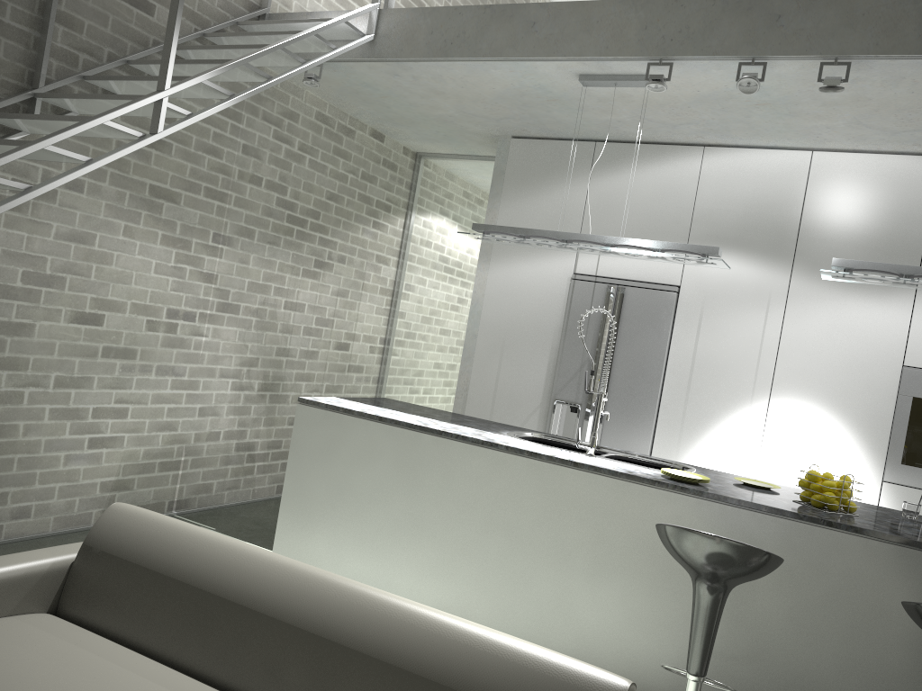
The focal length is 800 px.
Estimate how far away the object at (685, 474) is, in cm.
360.9
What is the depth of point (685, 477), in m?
3.60
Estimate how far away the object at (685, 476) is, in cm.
360.9
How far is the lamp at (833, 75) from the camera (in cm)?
366.8
